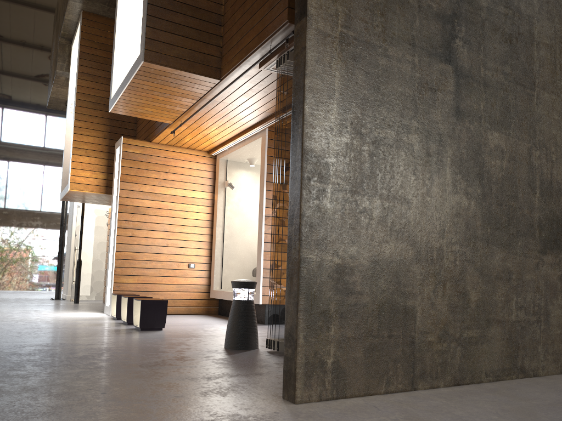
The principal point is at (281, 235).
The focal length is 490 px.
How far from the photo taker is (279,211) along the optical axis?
4811 mm

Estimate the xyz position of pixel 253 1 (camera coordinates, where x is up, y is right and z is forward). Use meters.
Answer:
(2.48, -0.29, 5.16)

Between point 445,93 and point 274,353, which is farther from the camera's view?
point 274,353

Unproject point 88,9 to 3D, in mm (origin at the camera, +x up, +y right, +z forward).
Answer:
(4334, -3698, 9345)

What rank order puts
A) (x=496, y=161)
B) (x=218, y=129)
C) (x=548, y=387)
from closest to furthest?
(x=548, y=387) → (x=496, y=161) → (x=218, y=129)

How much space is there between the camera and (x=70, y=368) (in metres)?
3.58

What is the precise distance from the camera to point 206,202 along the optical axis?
9122 millimetres

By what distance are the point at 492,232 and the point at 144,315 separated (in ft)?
13.9

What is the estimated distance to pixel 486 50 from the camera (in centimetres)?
381

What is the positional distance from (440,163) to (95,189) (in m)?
7.46

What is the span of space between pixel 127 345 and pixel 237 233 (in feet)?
14.9

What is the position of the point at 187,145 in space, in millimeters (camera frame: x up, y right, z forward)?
(1618, -1685, 8804)

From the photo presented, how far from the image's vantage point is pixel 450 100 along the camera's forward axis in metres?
3.57

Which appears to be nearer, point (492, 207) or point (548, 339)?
point (492, 207)

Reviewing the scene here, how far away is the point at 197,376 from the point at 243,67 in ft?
11.5

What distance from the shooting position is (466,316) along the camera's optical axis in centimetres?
351

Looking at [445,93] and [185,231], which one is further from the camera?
[185,231]

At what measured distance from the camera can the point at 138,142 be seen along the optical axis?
8.56 metres

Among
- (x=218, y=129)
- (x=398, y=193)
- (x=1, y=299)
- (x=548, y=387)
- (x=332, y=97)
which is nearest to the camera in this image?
(x=332, y=97)

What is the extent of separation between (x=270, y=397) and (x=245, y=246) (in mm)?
6432

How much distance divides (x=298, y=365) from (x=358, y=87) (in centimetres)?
179

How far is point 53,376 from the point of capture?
3.28 m

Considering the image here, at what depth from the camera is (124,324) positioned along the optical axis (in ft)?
22.3
